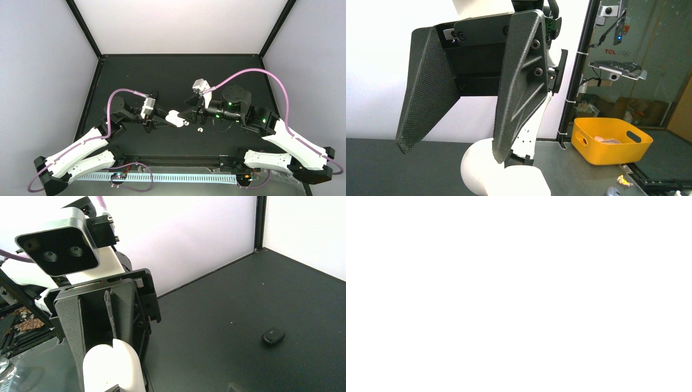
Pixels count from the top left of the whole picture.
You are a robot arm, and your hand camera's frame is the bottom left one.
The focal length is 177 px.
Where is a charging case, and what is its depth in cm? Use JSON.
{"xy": [273, 336], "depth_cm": 49.2}
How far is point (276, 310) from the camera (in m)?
0.574
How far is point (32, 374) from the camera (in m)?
0.624
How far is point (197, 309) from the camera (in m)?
0.666
